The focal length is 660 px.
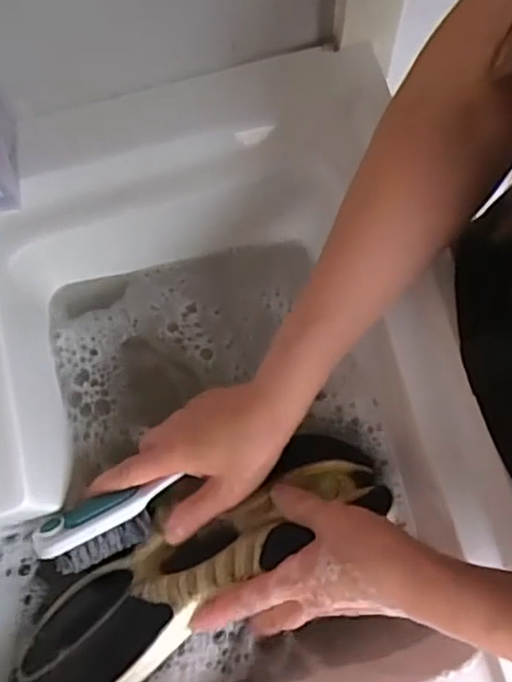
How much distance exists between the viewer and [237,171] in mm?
511

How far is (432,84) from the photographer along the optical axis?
34.5 centimetres

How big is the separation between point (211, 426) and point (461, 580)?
189 millimetres

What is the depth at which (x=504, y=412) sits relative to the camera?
39.5 cm

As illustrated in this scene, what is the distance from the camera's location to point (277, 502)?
477 mm

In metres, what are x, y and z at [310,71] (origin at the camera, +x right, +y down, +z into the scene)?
(0.044, -0.214, 0.513)

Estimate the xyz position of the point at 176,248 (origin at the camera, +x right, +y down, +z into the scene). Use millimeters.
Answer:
(-68, -80, 560)

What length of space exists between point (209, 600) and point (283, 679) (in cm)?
8.6

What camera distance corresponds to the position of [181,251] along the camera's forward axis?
22.23 inches

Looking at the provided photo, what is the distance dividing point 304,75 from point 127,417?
30.9 centimetres

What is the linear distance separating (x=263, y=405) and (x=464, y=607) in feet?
0.579

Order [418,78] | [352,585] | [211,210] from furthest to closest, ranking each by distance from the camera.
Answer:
1. [211,210]
2. [352,585]
3. [418,78]

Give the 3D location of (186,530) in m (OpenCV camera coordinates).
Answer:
(-0.050, 0.136, 0.483)

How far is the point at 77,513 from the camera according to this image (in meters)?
0.493

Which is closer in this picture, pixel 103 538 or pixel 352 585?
pixel 352 585

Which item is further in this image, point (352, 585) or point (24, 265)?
point (24, 265)

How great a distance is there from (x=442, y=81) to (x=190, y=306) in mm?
289

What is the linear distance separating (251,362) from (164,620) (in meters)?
0.205

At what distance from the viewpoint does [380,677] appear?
45.3cm

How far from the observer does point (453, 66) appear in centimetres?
33.2

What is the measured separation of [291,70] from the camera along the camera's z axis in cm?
51.1

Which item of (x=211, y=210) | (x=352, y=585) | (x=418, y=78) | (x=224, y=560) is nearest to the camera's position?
(x=418, y=78)

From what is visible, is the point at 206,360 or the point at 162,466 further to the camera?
the point at 206,360
